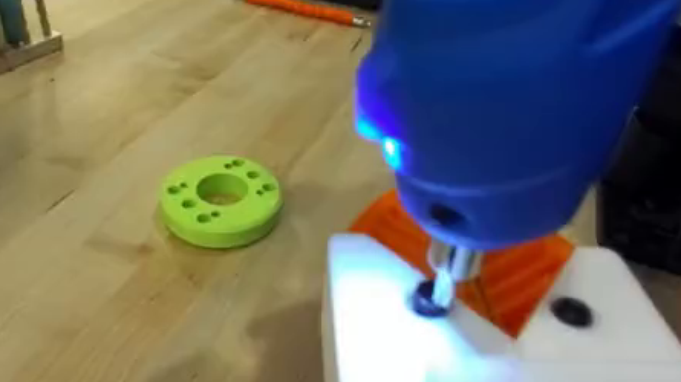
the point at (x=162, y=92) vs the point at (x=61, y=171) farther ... The point at (x=162, y=92).
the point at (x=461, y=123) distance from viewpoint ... 10.2 cm.
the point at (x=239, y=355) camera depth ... 32.3 cm.
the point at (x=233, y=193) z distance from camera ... 42.0 cm.
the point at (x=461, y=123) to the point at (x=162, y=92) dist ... 49.1 cm.
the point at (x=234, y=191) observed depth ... 42.0 cm.
